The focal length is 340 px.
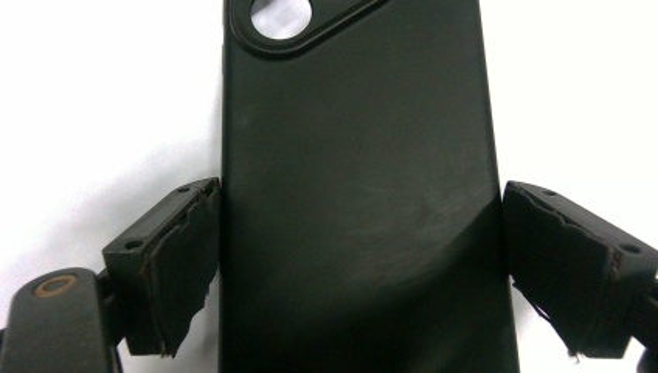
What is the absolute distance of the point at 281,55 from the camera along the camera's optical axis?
0.304 ft

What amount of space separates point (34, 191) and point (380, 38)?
0.120 metres

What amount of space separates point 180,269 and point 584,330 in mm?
82

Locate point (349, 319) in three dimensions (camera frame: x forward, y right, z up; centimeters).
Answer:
(8.7, 0.5, -3.4)

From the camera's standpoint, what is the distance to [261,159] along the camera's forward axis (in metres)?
0.092

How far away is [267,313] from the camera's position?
89mm

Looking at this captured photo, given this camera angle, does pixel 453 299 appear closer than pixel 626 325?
No

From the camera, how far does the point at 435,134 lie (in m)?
0.090

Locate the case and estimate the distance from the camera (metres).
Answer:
(357, 156), 0.090 metres

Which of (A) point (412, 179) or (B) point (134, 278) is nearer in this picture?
(B) point (134, 278)

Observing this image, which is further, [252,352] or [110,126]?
[110,126]

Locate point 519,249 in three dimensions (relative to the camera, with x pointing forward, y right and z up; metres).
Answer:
(0.081, 0.046, -0.015)

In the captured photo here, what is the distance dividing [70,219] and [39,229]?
0.010 m

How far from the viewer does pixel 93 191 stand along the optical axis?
0.362ft

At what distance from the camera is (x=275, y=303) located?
0.089m

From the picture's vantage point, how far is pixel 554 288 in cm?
7.0

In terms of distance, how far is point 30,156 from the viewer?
11.1 cm

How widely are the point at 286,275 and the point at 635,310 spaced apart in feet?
0.240
